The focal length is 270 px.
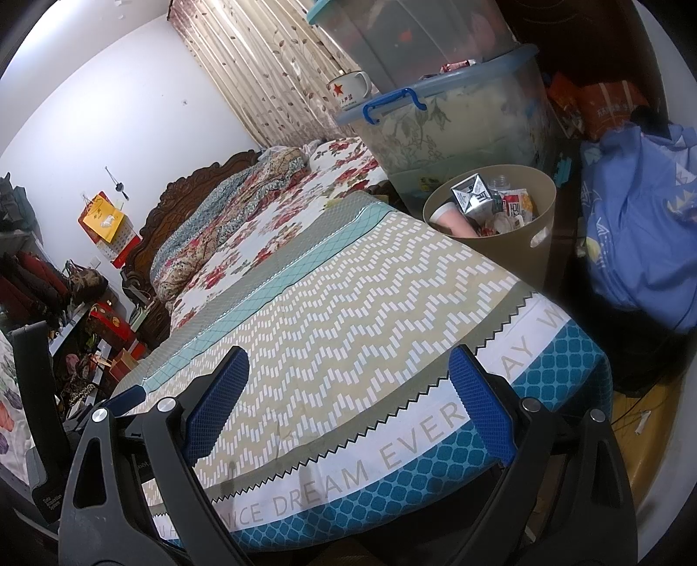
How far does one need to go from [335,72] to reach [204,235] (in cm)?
133.3

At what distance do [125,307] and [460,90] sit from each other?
110.73 inches

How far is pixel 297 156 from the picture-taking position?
157.3 centimetres

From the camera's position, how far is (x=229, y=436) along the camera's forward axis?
257 millimetres

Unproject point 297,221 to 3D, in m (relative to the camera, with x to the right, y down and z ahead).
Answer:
(-0.183, -0.209, 0.942)

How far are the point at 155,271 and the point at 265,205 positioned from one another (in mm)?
1132

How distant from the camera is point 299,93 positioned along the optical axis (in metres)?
1.456

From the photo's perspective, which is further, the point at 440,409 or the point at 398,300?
the point at 398,300

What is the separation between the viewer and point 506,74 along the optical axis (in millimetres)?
290

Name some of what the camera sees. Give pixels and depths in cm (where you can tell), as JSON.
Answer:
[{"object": "tan waste bin", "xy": [529, 226], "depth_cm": 27.1}, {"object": "blue garment", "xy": [640, 226]}]

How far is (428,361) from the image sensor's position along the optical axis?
215 millimetres

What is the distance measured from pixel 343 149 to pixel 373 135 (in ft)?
3.125

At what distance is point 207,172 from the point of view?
84.21 inches

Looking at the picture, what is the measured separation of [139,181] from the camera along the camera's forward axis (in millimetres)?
1790

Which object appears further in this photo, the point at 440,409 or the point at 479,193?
the point at 479,193

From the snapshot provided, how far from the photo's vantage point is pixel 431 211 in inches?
16.70

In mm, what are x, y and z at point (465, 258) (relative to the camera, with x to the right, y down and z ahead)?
(126, -23, 272)

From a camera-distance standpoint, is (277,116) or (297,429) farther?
(277,116)
